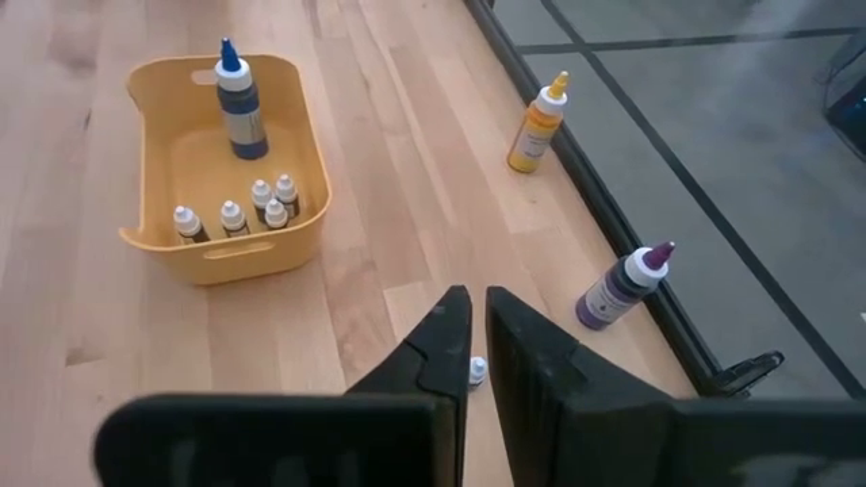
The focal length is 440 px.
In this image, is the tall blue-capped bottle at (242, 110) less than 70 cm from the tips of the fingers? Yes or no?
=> yes
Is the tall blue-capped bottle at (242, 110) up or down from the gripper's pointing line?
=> up
